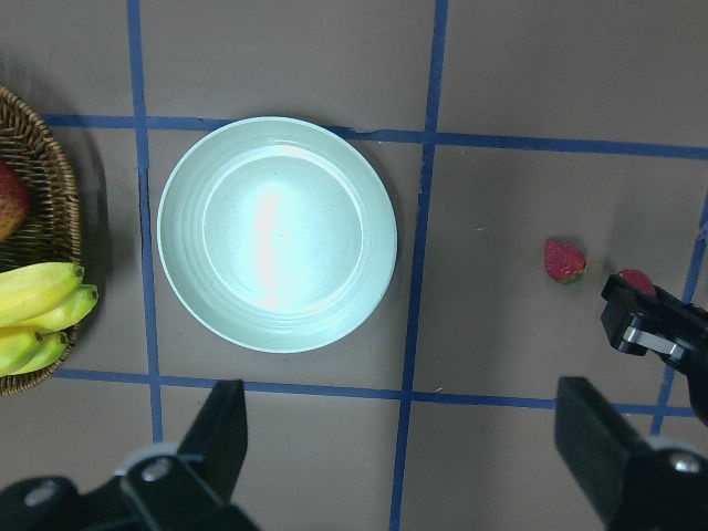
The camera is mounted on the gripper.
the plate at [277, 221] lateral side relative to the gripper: Left
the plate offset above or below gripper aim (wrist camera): Up by 1.6 centimetres
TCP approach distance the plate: 28.2 centimetres
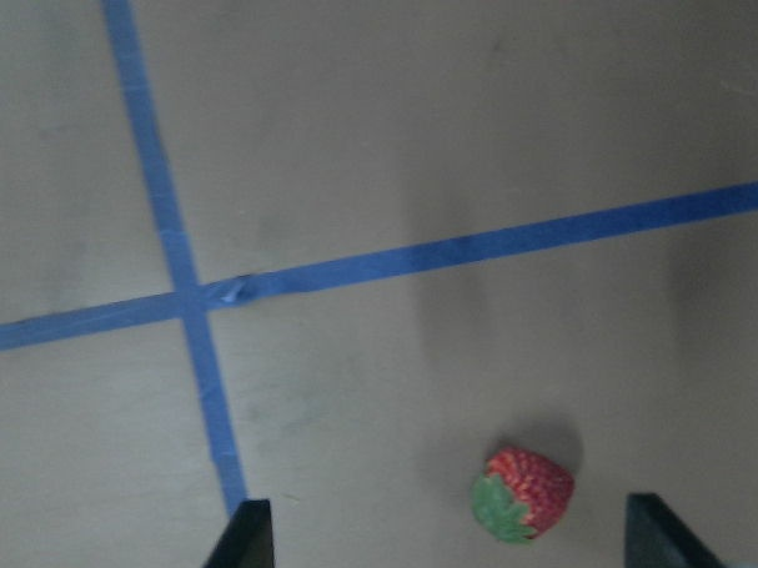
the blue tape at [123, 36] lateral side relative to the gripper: Left
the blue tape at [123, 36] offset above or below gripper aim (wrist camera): Up by 14.3 centimetres
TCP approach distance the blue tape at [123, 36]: 4.9 centimetres
